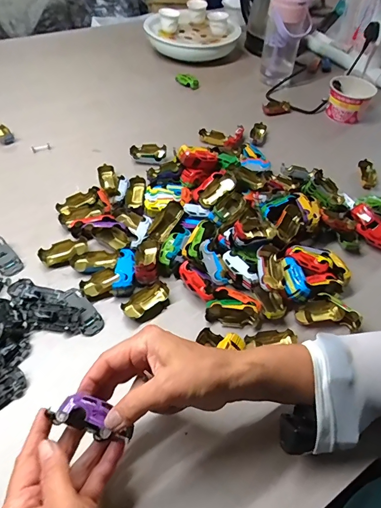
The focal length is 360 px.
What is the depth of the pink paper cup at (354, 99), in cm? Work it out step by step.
Edge pixels: (329, 92), (376, 92)
Actual span ≈ 9.9 cm
Span in the image = 376 - 329 = 47 px
Distance from the camera = focal length * actual span / span in the image = 360 * 9.9 / 47 = 75.8 cm
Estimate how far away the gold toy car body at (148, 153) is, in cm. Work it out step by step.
Edge pixels: (129, 153), (166, 153)
Actual span ≈ 6.8 cm
Span in the image = 166 - 129 = 37 px
Distance from the camera = focal length * actual span / span in the image = 360 * 6.8 / 37 = 66.2 cm
